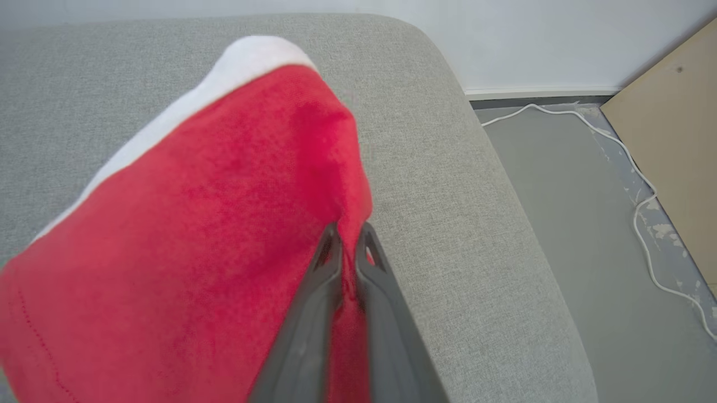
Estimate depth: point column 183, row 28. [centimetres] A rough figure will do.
It's roughly 25 centimetres from the lens.
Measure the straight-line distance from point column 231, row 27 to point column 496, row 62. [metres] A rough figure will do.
I get 0.55 metres.
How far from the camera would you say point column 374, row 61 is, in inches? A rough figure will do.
It's about 11 inches away.
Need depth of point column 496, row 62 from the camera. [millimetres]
Estimated at 584 millimetres.
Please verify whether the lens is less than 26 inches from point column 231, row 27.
yes
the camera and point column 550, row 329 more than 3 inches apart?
yes
